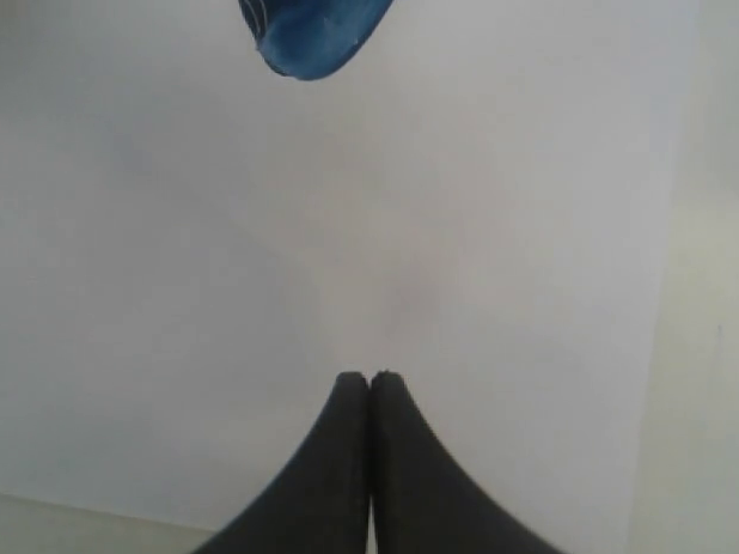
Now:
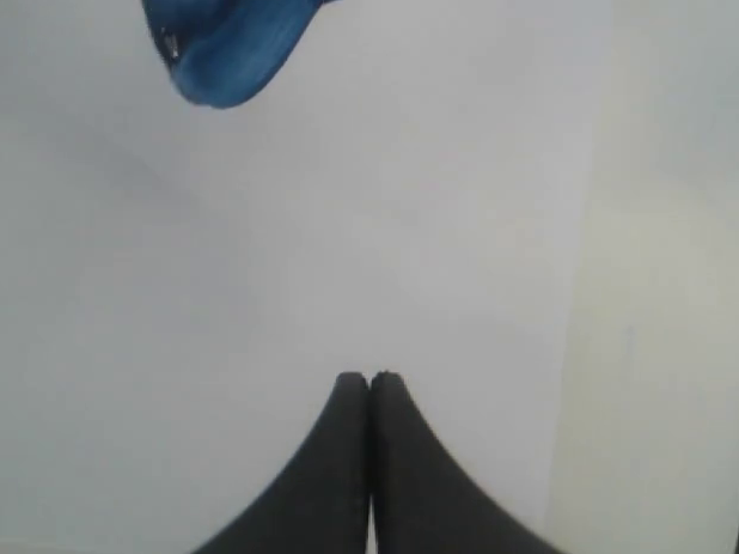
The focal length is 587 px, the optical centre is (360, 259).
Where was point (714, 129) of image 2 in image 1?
out of view
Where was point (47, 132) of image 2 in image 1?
[141, 87]
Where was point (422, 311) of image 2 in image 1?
[509, 297]
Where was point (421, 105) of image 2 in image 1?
[516, 79]
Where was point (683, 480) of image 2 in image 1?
out of view
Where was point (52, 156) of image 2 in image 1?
[145, 112]
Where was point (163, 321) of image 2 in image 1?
[247, 289]
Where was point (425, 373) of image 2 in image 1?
[510, 363]
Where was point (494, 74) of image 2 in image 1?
[593, 50]
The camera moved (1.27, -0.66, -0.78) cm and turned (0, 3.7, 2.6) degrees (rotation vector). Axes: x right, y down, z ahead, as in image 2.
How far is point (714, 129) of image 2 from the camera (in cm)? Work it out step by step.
Match in image 1: out of view, so can't triangulate
Depth ≈ 25.0 cm
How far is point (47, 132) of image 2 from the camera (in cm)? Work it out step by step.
Match in image 1: (141, 87)
Lens distortion: small
Without the rotation = (141, 87) rotated by (0, -3.7, -2.6) degrees = (89, 94)
Parallax in x = 89 - 47 = 42 px
Pixels from centre = 89 - 360 = -271 px
Depth = (focal length × move right - pixels from centre × move ahead) / parallax = (587 × 1.27 - (-271) × (-0.78)) / 42 = (745.49 - 211.38) / 42 = 534.11 / 42 = 12.7 cm
